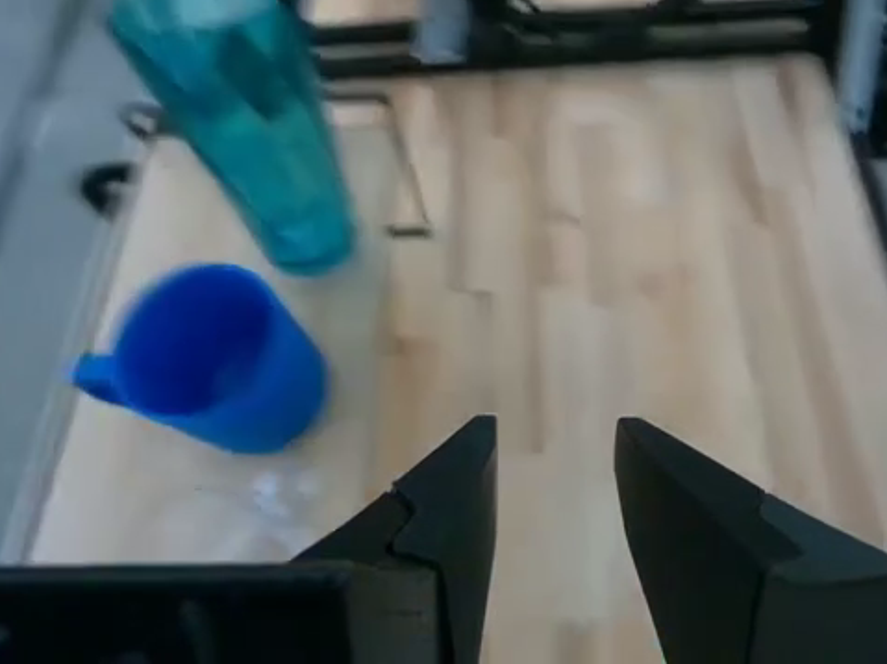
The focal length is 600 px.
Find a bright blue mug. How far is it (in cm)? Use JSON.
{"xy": [212, 367], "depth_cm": 35.2}
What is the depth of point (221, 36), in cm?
26.5
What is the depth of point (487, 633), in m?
0.446
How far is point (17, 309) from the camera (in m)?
1.549
